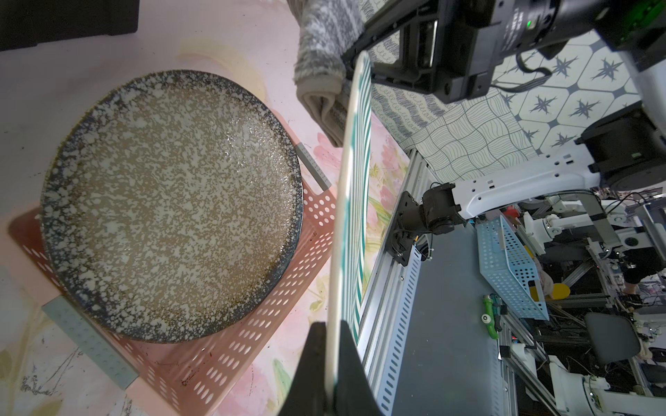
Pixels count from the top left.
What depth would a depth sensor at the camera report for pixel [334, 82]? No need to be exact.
0.16 meters.

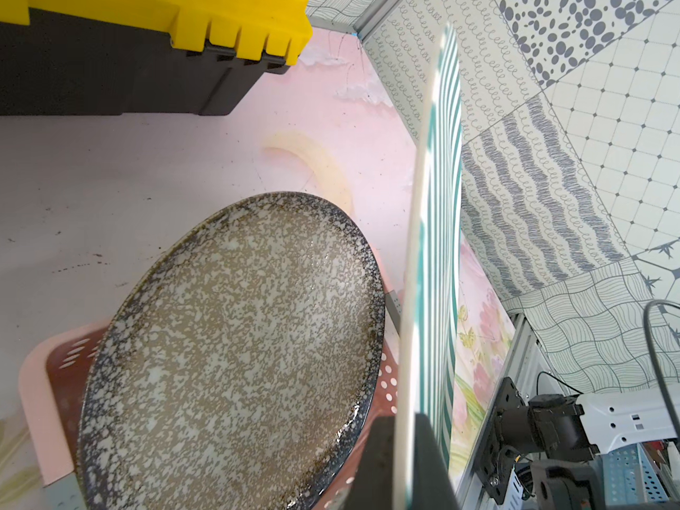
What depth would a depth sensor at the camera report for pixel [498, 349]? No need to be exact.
0.66 meters.

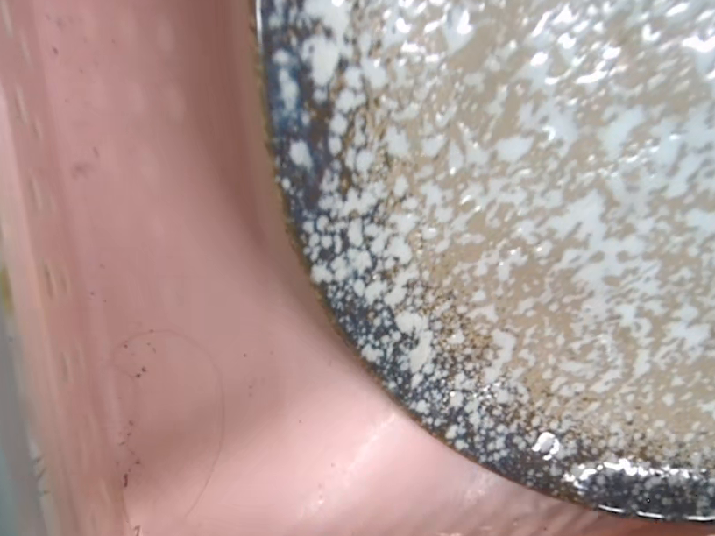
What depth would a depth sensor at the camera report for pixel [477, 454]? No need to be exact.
0.15 meters.

